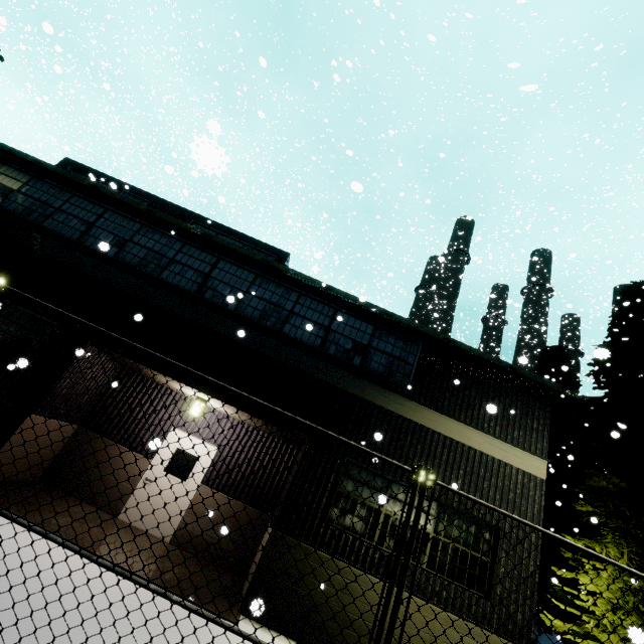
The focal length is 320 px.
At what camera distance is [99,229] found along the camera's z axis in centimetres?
967

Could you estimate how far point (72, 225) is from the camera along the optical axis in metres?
9.61

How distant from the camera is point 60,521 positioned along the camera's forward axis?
666cm

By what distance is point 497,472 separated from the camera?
8172mm

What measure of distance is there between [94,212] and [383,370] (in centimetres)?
998

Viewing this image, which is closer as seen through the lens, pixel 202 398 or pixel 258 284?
pixel 202 398

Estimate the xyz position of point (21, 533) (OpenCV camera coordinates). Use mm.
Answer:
(-5229, 3687, 5605)

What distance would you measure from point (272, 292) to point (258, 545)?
271 inches

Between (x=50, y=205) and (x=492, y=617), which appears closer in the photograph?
(x=492, y=617)

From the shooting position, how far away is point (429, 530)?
7535mm

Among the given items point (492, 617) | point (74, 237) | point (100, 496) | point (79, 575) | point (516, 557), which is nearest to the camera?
point (79, 575)

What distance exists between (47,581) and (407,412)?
24.4 ft

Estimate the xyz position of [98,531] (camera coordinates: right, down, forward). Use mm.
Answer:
(-4875, 4569, 7012)

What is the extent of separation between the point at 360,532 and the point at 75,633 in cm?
525

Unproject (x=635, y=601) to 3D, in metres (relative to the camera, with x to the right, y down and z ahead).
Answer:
(8.40, 7.48, 8.62)

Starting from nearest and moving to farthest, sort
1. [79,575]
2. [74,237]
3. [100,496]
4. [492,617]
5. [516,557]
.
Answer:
[79,575], [492,617], [516,557], [100,496], [74,237]

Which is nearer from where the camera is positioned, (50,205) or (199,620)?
(199,620)

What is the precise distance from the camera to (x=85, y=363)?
8.28 m

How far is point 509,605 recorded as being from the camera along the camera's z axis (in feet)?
23.0

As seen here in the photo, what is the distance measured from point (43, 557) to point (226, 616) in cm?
328

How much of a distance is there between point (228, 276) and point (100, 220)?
171 inches

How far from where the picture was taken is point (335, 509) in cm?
745

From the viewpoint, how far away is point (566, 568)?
44.8ft
